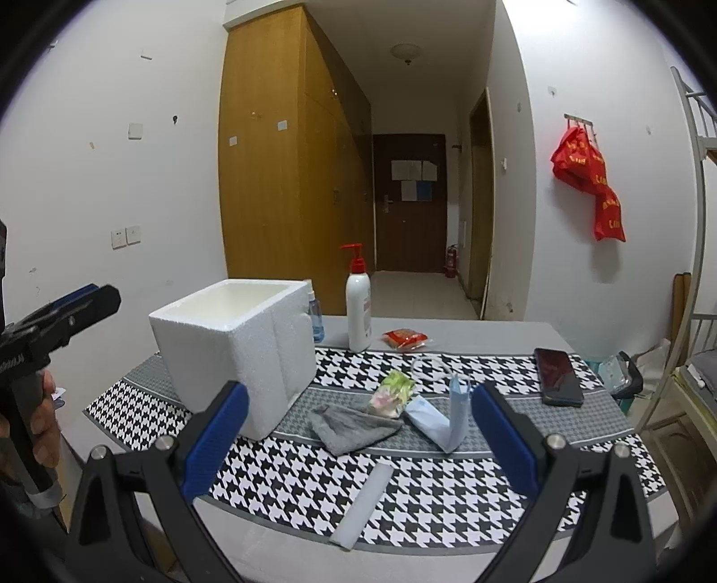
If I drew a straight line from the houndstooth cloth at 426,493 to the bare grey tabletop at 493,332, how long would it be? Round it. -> Straight-line distance, the houndstooth cloth at 426,493 to the bare grey tabletop at 493,332: 43 centimetres.
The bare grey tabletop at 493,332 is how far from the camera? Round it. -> The picture puts the bare grey tabletop at 493,332 at a depth of 56 centimetres.
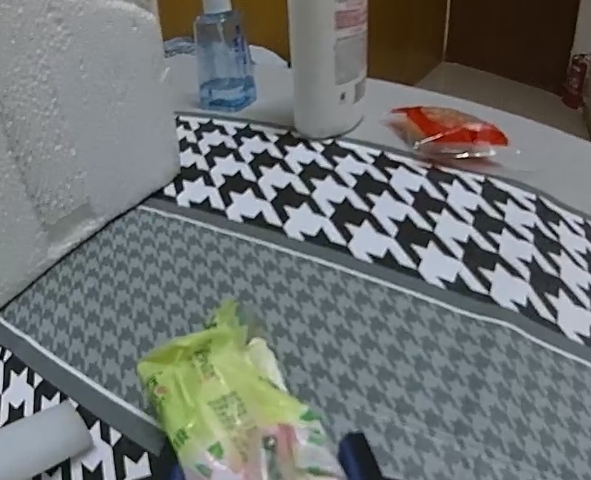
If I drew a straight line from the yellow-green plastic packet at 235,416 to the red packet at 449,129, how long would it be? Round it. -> Straight-line distance, the yellow-green plastic packet at 235,416 to the red packet at 449,129: 24 centimetres.
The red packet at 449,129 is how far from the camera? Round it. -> The picture puts the red packet at 449,129 at a depth of 27 centimetres.
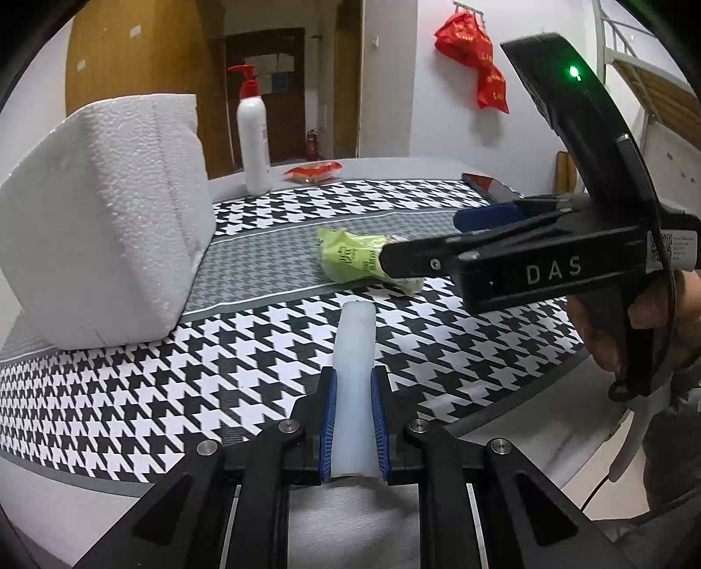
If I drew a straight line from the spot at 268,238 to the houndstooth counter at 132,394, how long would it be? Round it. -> Straight-line distance, the spot at 268,238 to the houndstooth counter at 132,394: 19 centimetres.
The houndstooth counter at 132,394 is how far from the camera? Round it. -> The picture puts the houndstooth counter at 132,394 at a depth of 12 centimetres.
